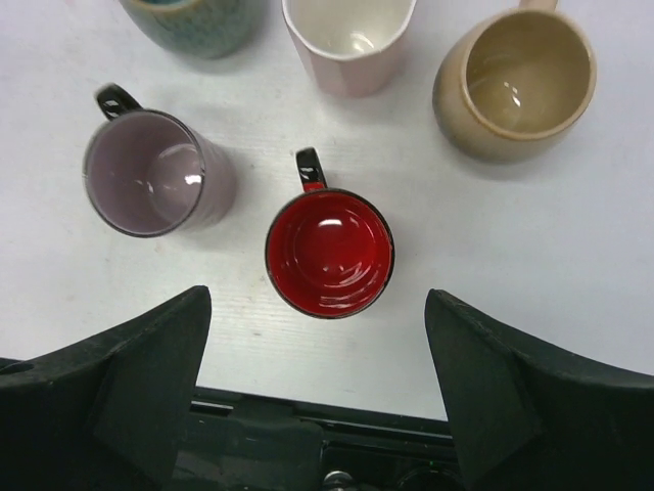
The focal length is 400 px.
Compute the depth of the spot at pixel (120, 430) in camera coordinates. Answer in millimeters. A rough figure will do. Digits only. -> 81
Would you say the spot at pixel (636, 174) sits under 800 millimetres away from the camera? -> Yes
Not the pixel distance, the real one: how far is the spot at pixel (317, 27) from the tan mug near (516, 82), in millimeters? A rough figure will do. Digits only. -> 171
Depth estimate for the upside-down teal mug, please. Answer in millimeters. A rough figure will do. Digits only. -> No upside-down teal mug in view
